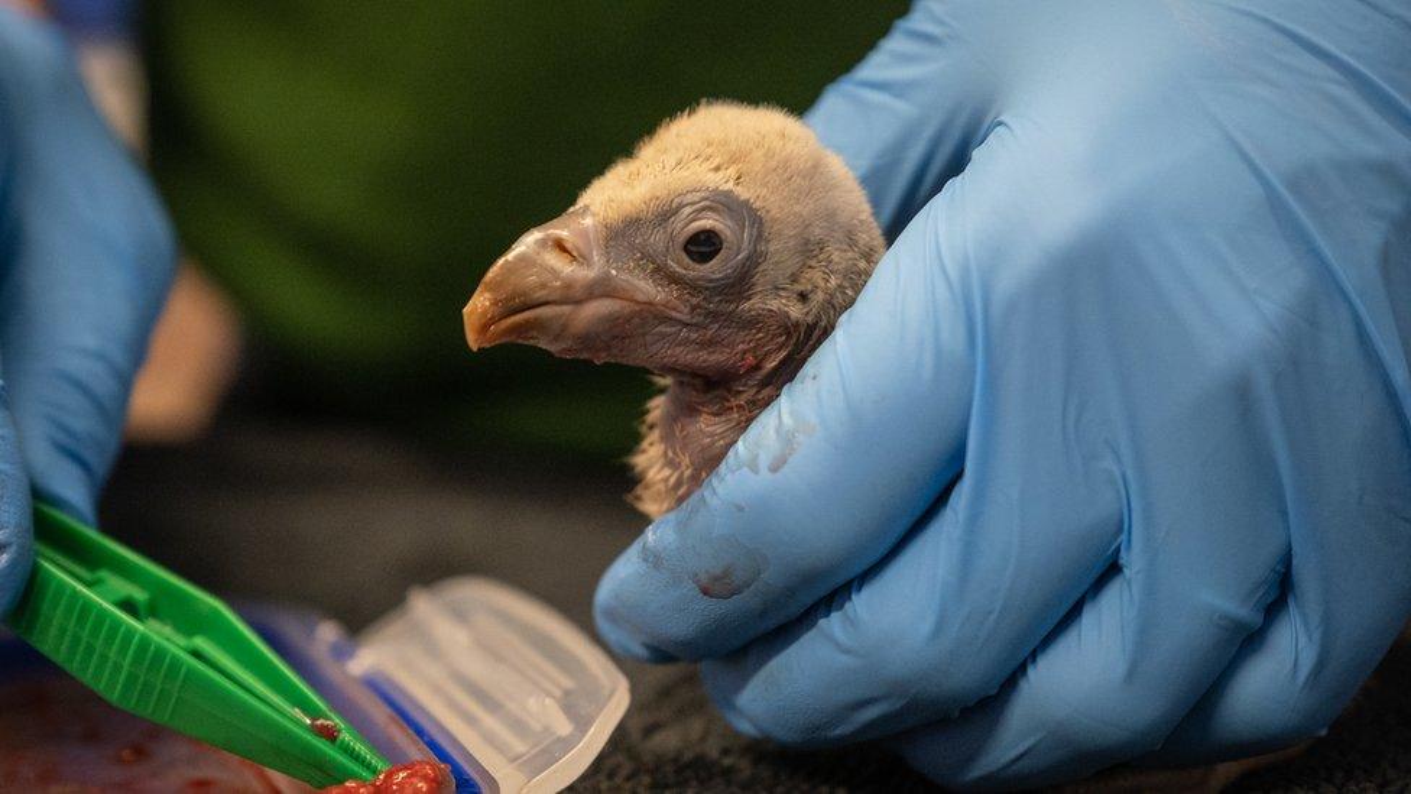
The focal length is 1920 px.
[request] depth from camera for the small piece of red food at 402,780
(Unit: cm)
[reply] Close to 23.9 cm.
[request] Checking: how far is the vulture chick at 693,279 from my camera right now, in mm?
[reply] The vulture chick at 693,279 sits about 255 mm away.
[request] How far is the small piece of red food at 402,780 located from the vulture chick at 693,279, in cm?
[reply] 7.4 cm or so.
